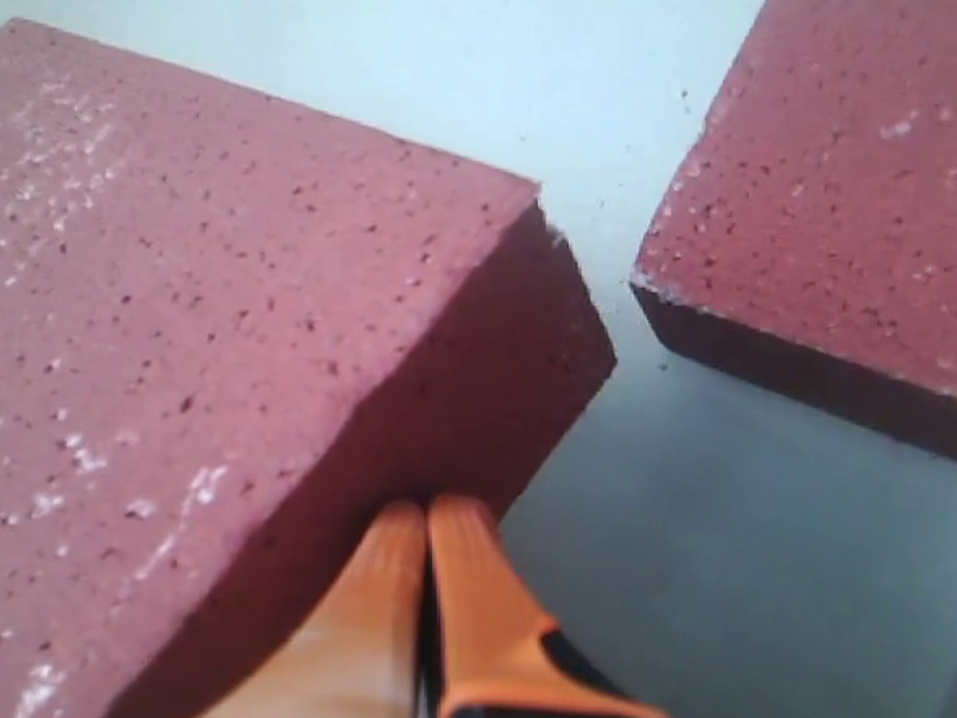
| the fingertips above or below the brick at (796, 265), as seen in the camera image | below |
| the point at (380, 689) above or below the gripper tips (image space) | below |
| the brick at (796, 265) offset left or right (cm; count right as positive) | 8 |
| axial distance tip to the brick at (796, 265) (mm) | 73 |
